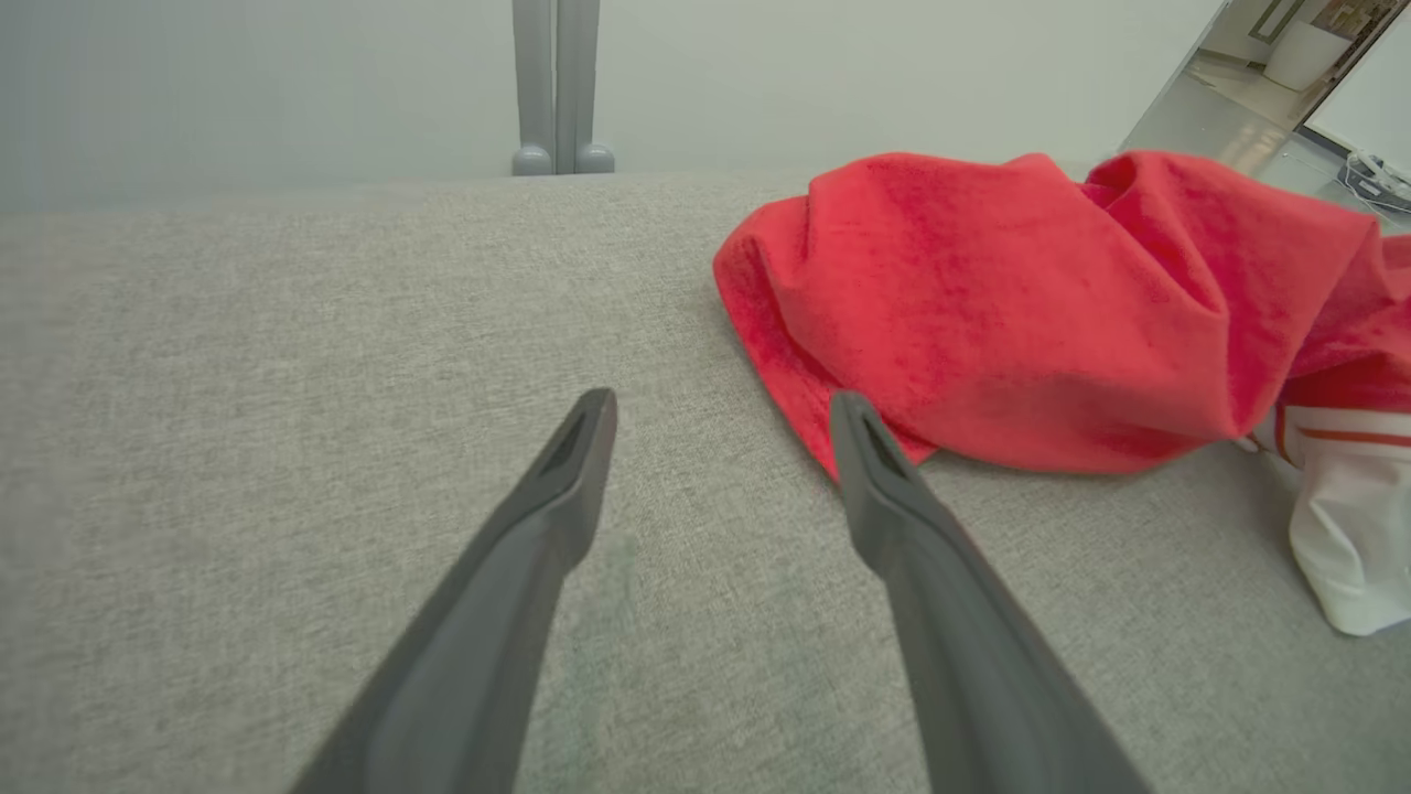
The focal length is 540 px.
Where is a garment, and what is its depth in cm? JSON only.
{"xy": [1047, 310], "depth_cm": 15.5}
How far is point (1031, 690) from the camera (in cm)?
5.2
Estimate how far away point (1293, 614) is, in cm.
17.8
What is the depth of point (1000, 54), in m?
0.682
